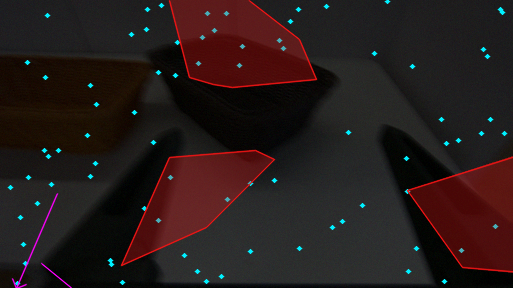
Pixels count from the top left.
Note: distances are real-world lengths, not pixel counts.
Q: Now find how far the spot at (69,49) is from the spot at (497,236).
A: Roughly 36.4 inches
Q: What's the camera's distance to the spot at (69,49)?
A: Roughly 28.3 inches
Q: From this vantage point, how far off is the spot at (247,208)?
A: Roughly 11.9 inches
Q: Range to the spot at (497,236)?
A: Roughly 2.7 inches
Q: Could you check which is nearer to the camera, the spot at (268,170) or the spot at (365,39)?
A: The spot at (268,170)
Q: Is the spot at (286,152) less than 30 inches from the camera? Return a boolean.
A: True
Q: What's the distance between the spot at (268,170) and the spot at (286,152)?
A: Roughly 1.9 inches
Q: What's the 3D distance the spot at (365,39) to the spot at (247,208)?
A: Roughly 22.9 inches
